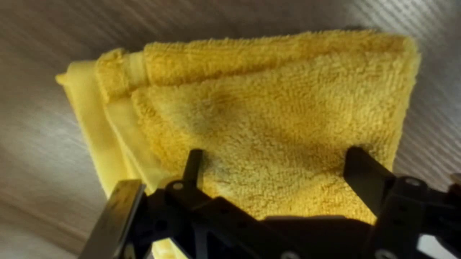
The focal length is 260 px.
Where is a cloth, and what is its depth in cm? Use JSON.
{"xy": [281, 114], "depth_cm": 14.6}
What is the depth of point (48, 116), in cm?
17.0
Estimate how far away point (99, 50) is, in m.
0.149
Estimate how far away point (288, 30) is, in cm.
13.8
